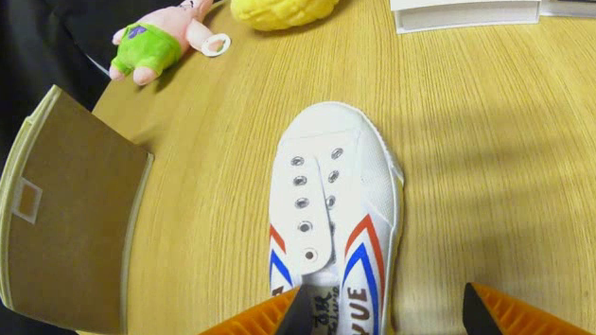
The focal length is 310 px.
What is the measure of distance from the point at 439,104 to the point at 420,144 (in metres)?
0.05

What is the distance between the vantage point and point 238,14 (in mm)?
344

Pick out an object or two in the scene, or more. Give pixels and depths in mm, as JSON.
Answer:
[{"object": "white shoe", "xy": [336, 230], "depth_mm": 162}]

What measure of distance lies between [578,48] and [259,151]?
0.34 m

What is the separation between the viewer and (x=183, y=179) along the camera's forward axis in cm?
32.0

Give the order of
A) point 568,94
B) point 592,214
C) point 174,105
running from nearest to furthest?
point 592,214, point 568,94, point 174,105

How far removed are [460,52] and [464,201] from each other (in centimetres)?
17.0

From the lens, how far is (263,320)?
121mm

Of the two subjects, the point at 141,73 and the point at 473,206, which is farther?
the point at 141,73

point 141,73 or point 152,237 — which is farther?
point 141,73

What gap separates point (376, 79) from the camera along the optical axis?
0.884 ft

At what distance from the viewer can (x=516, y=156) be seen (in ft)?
0.59

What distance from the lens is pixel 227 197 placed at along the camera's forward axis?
0.28 meters

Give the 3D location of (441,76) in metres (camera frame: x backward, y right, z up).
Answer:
(-0.240, 0.122, 0.094)

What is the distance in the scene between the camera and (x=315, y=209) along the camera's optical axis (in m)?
0.17

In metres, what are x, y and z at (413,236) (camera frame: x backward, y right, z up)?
(-0.188, 0.074, -0.052)

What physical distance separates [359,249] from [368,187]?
39 millimetres

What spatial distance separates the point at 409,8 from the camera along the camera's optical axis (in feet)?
0.85
